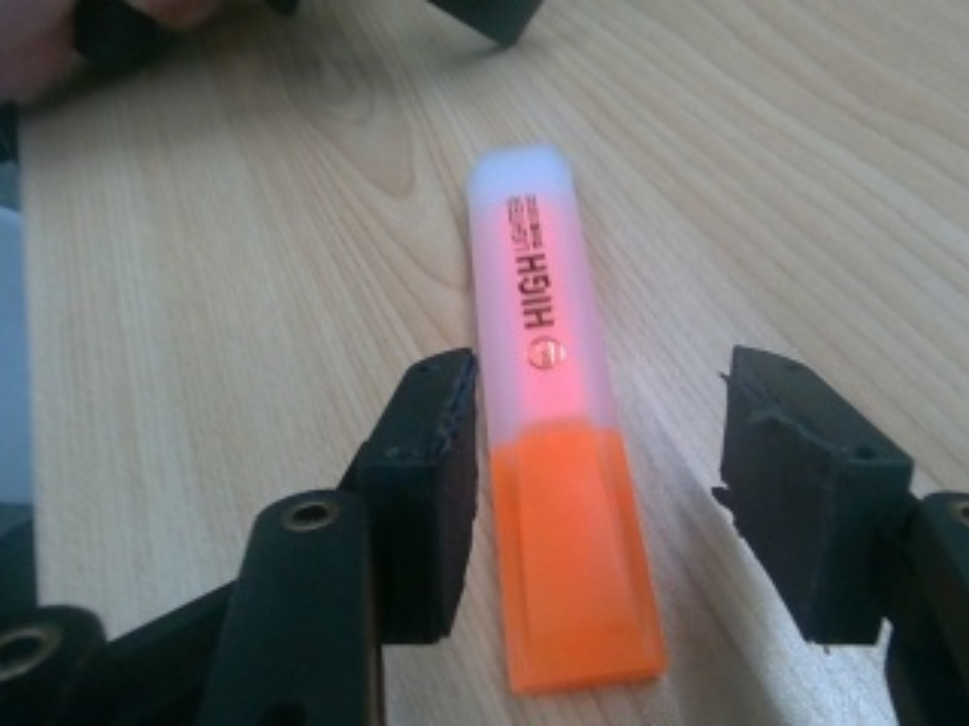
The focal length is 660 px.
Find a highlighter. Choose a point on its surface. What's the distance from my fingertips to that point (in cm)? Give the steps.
Where the fingertips would meet: pixel (598, 412), depth ~ 11.2 cm
Highlighter: pixel (549, 455), depth ~ 11.3 cm
Forward = object depth - fingertip depth = 11.3 - 11.2 = 0.1 cm
Right of the fingertips ~ -0.8 cm
Down from the fingertips ~ 0.7 cm
Distance = sqrt(forward**2 + right**2 + down**2) = sqrt(0.1**2 + (-0.8)**2 + 0.7**2) = 1.1 cm
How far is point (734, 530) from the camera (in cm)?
11.7
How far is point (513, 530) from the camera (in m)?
0.108
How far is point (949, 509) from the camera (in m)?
0.067
